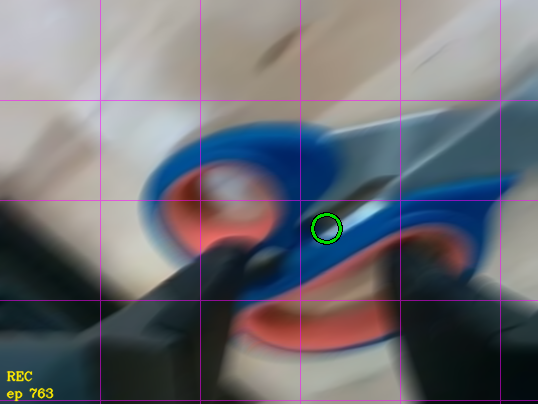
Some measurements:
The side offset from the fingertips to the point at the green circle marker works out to 2 millimetres right.
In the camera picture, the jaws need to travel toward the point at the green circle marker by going up.
